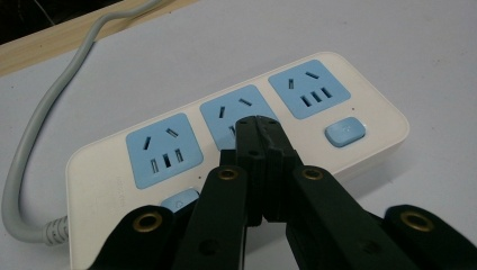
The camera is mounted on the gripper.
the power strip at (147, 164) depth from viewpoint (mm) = 118
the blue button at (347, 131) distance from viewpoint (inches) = 4.5
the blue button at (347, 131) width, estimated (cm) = 1.2
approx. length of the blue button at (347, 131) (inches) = 0.7
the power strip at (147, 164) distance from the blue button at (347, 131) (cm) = 9.7
